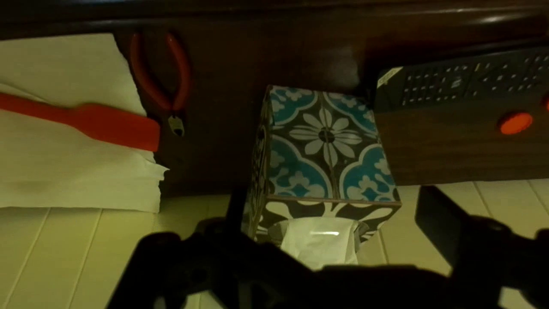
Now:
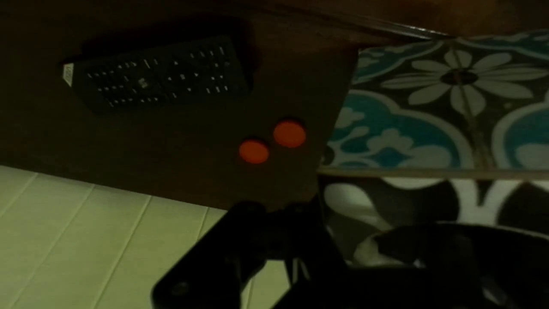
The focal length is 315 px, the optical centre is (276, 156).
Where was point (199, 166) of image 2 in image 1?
[444, 151]
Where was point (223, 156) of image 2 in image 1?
[477, 136]
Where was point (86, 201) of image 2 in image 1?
hidden
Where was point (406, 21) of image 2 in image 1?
out of view
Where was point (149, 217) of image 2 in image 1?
hidden
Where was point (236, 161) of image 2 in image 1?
[489, 138]
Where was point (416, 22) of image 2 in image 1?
out of view
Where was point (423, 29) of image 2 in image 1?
out of view
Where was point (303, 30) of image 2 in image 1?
out of view
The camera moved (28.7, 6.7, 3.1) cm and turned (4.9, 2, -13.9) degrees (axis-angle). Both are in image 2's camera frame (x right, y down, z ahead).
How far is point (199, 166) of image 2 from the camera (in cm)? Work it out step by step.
Same point in image 1: (444, 151)
Lens distortion: small
Corrected for the turn = (444, 151) rotated by (-4.9, -2, 13.9) degrees = (425, 216)
Disparity in x = 425 - 199 = 226 px
Pixels from centre = 425 - 276 = 149 px
Depth = (focal length · move right - pixels from centre · move ahead) / disparity = (315 · 28.7 - 149 · 3.1) / 226 = (9040.5 - 461.9) / 226 = 8578.6 / 226 = 38.0 cm
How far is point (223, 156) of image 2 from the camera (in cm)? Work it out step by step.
Same point in image 1: (477, 136)
Lens distortion: small
Corrected for the turn = (477, 136) rotated by (-4.9, -2, 13.9) degrees = (459, 210)
Disparity in x = 459 - 223 = 236 px
Pixels from centre = 459 - 276 = 183 px
Depth = (focal length · move right - pixels from centre · move ahead) / disparity = (315 · 28.7 - 183 · 3.1) / 236 = (9040.5 - 567.3) / 236 = 8473.2 / 236 = 35.9 cm
